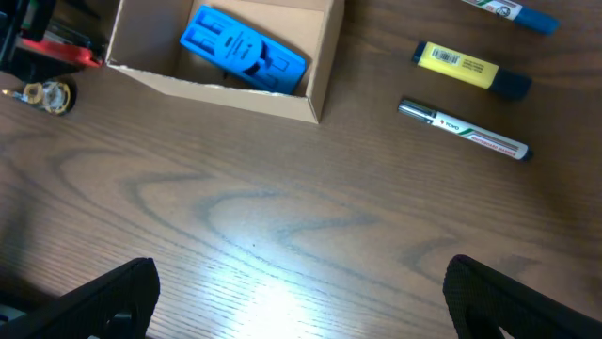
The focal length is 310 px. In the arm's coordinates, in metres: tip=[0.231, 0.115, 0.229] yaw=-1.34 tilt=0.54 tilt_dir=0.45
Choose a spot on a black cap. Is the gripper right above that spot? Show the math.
Black cap: at (511, 85)
Going straight down, the gripper lands at: (328, 222)
Gap right in the picture: about 0.183 m
Gap up in the picture: about 0.139 m
Picture right, in the arm's axes = (cos(yaw), sin(yaw)) = (cos(-1.34), sin(-1.34)) = (0.229, -0.973)
Picture up, in the arm's axes = (-sin(yaw), cos(yaw)) = (0.973, 0.229)
Move = gap right * picture right + gap up * picture up = 0.183 * (0.229, -0.973) + 0.139 * (0.973, 0.229) = (0.177, -0.146) m
Target = tip + move = (0.231, 0.115) + (0.177, -0.146) = (0.408, -0.031) m
Distance to move = sqrt(0.177^2 + (-0.146)^2) = 0.229 m
Lined up (within 0.02 m)? 0.229 >= 0.02, so no
